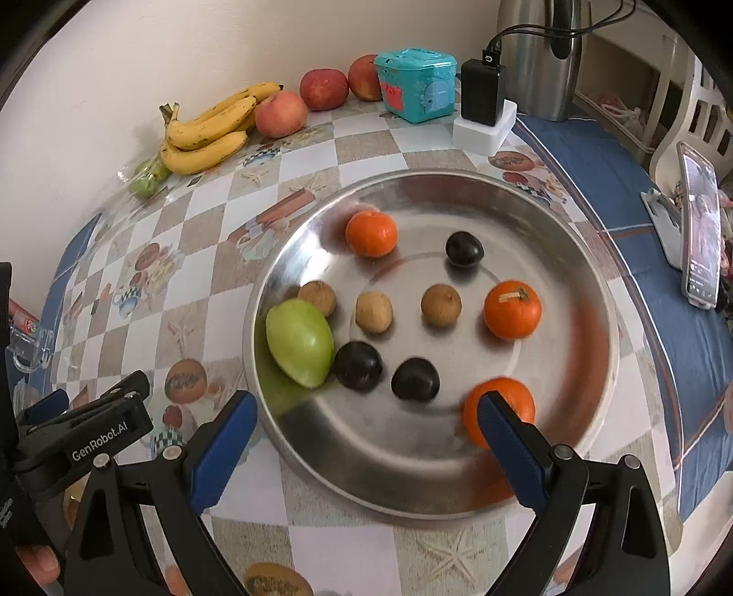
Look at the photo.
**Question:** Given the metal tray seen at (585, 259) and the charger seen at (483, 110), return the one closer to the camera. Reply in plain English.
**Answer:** The metal tray, by the look of it.

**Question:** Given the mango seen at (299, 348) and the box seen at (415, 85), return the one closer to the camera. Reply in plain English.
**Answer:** The mango, by the look of it.

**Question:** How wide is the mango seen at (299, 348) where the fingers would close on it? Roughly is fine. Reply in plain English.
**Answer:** I'd say 0.04 meters.

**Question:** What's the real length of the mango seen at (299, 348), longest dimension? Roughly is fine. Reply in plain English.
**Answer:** It's about 0.05 meters long.

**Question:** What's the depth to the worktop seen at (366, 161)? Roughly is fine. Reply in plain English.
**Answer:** I'd say 0.26 meters.

